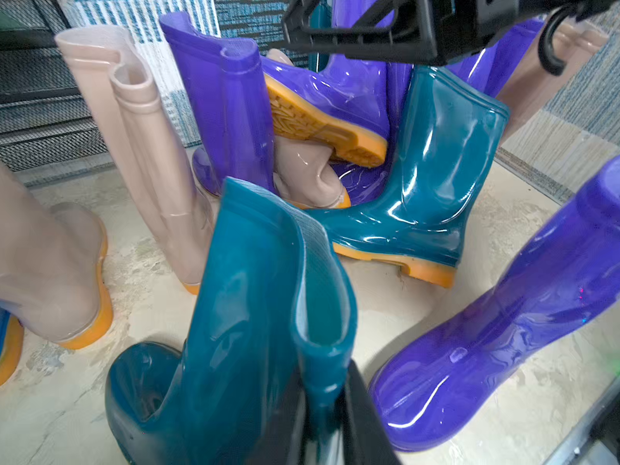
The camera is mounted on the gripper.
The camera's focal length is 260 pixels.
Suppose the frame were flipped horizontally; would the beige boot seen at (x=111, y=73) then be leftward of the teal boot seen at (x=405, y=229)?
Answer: no
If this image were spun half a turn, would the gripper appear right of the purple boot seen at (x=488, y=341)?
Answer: yes
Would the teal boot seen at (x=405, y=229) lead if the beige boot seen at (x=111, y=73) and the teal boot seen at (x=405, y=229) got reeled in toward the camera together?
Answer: no
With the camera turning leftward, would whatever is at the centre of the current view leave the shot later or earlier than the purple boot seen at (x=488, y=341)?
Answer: later
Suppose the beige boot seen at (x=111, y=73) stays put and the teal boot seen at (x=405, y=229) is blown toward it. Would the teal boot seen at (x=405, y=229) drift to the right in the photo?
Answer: no
